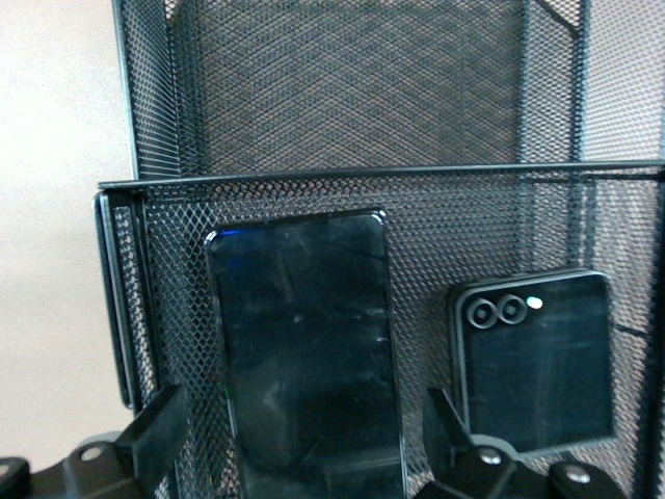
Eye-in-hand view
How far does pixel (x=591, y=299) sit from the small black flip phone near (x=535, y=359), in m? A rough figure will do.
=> Around 0.04 metres.
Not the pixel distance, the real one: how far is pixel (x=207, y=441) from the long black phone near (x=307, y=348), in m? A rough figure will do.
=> Around 0.07 metres.
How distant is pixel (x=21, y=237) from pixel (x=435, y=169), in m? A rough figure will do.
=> Around 0.28 metres.
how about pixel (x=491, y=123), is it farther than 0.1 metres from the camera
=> Yes.
